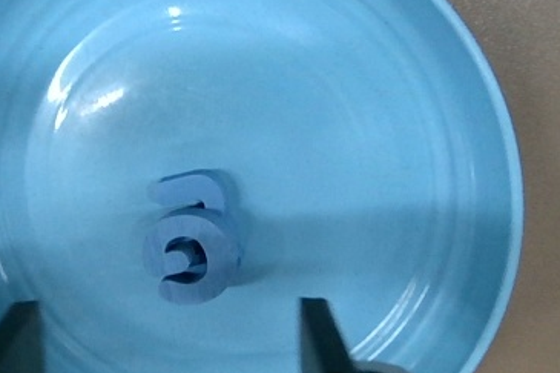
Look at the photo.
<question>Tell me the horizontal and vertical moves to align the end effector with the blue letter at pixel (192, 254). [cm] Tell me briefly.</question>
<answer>0.6cm to the right and 0.5cm up, roughly.</answer>
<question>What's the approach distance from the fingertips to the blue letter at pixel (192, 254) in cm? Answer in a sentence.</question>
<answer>The blue letter at pixel (192, 254) is 3.5cm ahead.</answer>
